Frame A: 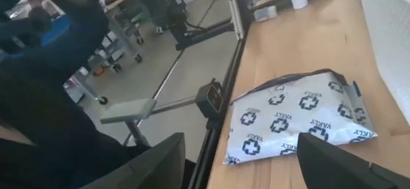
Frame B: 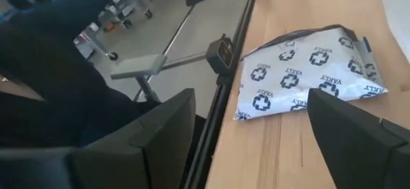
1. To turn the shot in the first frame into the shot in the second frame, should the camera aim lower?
yes
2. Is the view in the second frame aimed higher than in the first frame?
no
